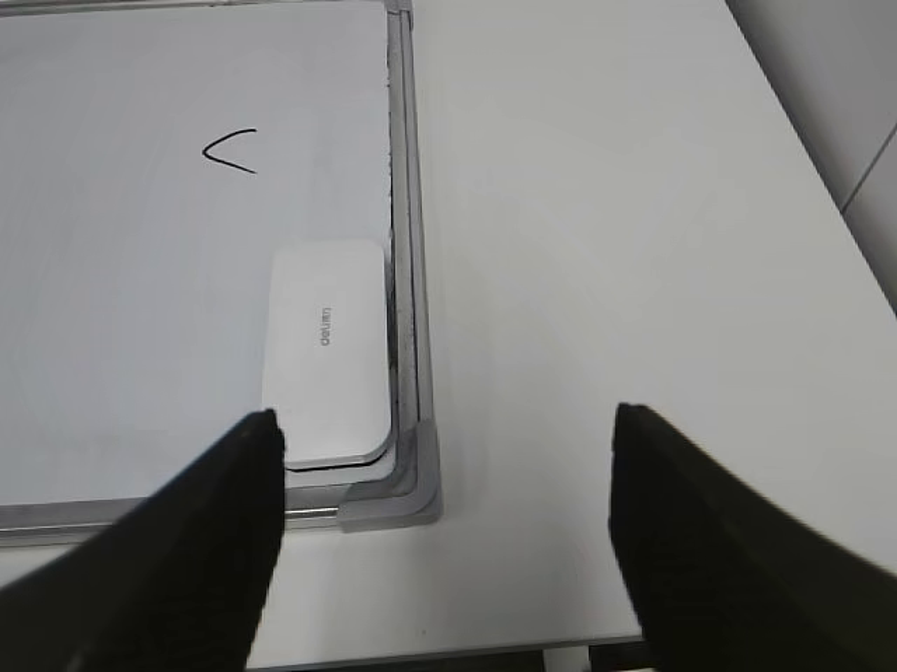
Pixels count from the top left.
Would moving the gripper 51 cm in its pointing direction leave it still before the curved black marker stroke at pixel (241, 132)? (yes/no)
No.

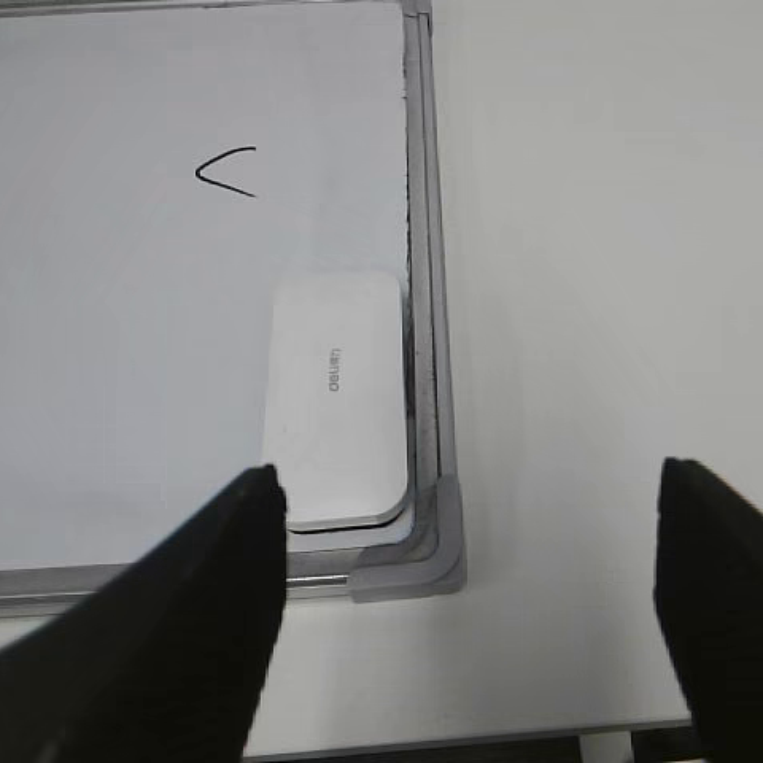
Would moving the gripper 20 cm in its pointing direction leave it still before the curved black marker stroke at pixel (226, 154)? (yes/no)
Yes.

